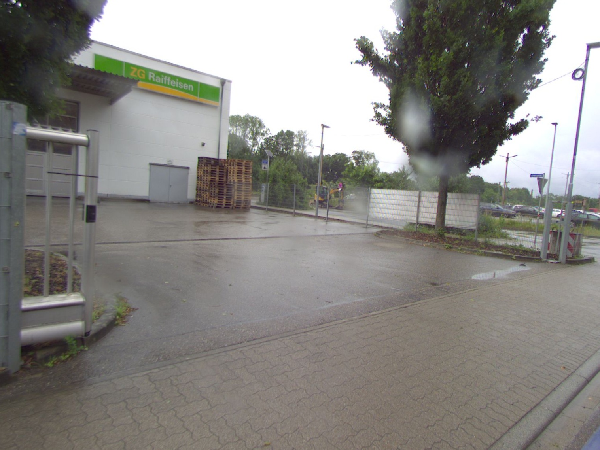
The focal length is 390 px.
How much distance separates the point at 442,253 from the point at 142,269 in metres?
7.79

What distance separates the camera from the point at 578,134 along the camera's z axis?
12149 millimetres

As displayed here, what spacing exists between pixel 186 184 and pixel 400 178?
24.1 m

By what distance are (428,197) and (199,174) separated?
47.1 ft

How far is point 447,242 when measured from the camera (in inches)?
481

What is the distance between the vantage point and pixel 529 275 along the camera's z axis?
808 cm

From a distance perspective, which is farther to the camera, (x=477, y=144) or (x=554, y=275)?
(x=477, y=144)

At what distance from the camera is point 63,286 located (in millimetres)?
4540

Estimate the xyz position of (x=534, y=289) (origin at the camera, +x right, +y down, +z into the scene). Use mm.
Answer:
(4013, 1066, 6675)

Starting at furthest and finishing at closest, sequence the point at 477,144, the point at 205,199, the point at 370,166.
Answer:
the point at 370,166
the point at 205,199
the point at 477,144

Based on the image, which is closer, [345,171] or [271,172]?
[271,172]

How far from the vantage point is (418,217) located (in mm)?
15644

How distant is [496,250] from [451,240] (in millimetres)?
1560

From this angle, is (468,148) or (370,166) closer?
(468,148)

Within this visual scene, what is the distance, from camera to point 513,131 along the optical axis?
1239 centimetres

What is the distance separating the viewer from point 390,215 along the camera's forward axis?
54.8 ft

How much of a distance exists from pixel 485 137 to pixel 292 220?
8.67 m

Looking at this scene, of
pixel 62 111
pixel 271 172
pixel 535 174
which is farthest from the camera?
pixel 271 172

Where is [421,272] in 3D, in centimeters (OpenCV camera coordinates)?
(237, 88, 760)

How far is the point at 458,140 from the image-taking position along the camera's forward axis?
12384mm

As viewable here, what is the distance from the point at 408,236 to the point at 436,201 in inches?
98.3

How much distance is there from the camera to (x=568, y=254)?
1075 cm

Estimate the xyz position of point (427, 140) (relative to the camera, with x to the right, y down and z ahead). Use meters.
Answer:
(4.15, -2.63, 12.70)
